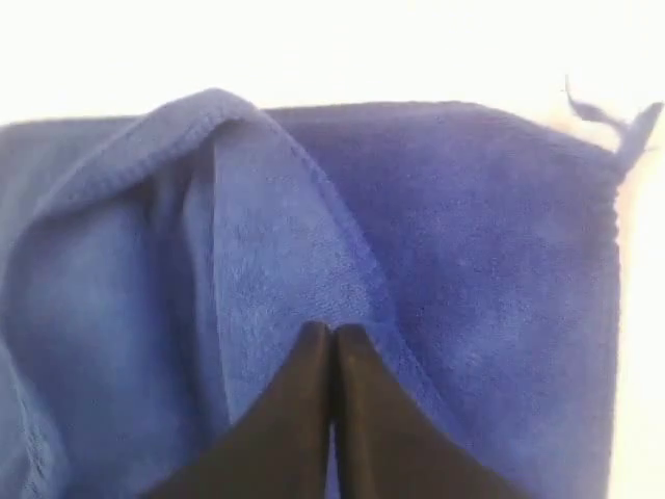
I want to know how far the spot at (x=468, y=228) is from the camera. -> 155 millimeters
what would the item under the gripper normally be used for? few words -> wiping or drying things
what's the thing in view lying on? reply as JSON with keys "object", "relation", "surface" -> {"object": "blue cloth", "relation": "on", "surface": "white surface"}
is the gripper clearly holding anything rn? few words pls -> no, nothing clearly held
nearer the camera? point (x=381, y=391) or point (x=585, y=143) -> point (x=381, y=391)
